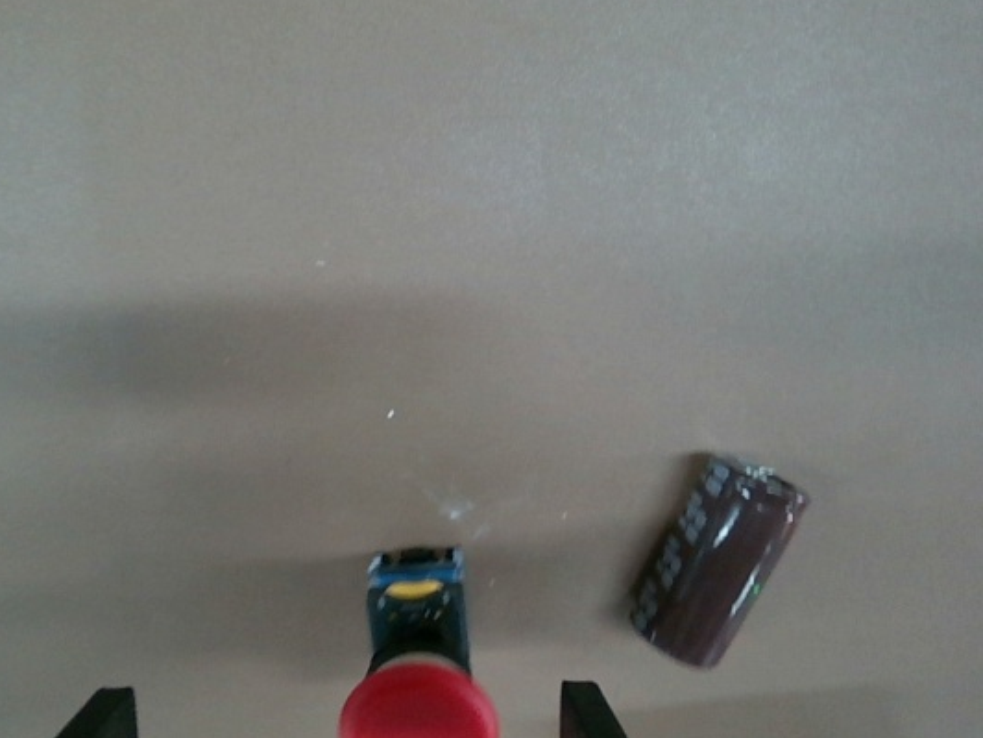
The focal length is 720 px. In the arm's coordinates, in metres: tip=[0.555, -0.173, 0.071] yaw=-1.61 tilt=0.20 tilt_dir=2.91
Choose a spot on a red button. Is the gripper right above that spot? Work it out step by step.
Red button: pixel (420, 733)
Going straight down, the gripper lands at: (355, 682)
Error right in the picture ≈ 0.015 m
Error up in the picture ≈ -0.011 m
Picture right, in the arm's axes = (cos(yaw), sin(yaw)) = (cos(-1.61), sin(-1.61)) = (-0.039, -0.999)
Picture up, in the arm's axes = (-sin(yaw), cos(yaw)) = (0.999, -0.039)
Move = error right × picture right + error up × picture up = 0.015 × (-0.039, -0.999) + (-0.011) × (0.999, -0.039) = (-0.012, -0.015) m
Goal = tip + move = (0.555, -0.173) + (-0.012, -0.015) = (0.543, -0.188) m
Distance to move = √((-0.012)² + (-0.015)²) = 0.019 m
Lined up (within 0.02 m)? 0.019 < 0.02, so yes
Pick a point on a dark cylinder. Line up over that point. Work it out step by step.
Dark cylinder: pixel (719, 561)
Going straight down, the gripper lands at: (355, 682)
Error right in the picture ≈ 0.104 m
Error up in the picture ≈ 0.008 m
Picture right, in the arm's axes = (cos(yaw), sin(yaw)) = (cos(-1.61), sin(-1.61)) = (-0.039, -0.999)
Picture up, in the arm's axes = (-sin(yaw), cos(yaw)) = (0.999, -0.039)
Move = error right × picture right + error up × picture up = 0.104 × (-0.039, -0.999) + 0.008 × (0.999, -0.039) = (0.004, -0.104) m
Goal = tip + move = (0.555, -0.173) + (0.004, -0.104) = (0.559, -0.277) m
Distance to move = √(0.004² + (-0.104)²) = 0.104 m
Lined up to begin with (within 0.02 m)? 0.104 ≥ 0.02, so no
